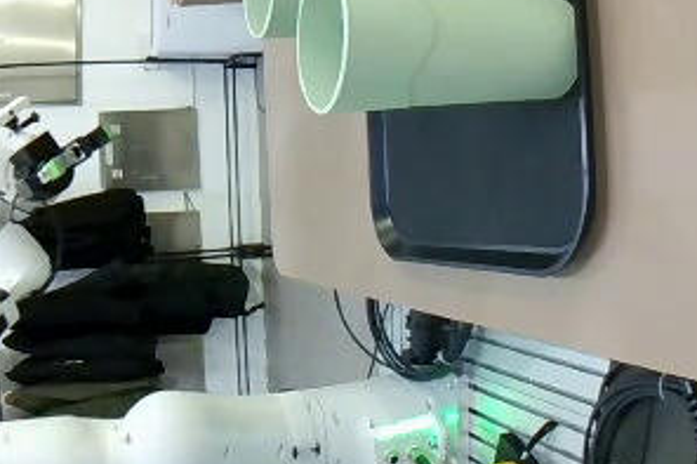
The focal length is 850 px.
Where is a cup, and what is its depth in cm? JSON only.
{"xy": [389, 41], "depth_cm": 44.1}
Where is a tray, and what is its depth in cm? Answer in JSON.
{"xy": [479, 187], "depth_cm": 63.5}
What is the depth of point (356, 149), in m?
0.867
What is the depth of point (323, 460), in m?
0.999
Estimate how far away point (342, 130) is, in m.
0.902
